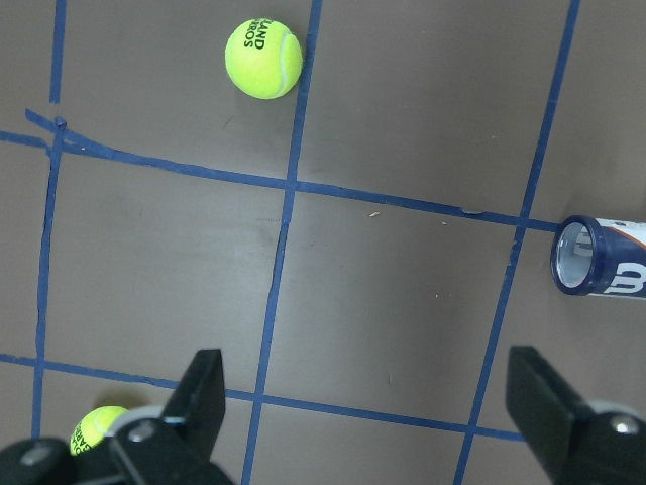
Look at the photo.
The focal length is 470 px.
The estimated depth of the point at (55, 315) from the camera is five hundred millimetres.
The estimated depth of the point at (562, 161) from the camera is four hundred seventy-one millimetres.
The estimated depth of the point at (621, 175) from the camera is four hundred seventy-four millimetres.
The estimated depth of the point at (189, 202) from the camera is four hundred seventy-seven millimetres.
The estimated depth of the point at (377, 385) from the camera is five hundred seventeen millimetres.
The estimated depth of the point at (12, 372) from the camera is five hundred twelve millimetres.
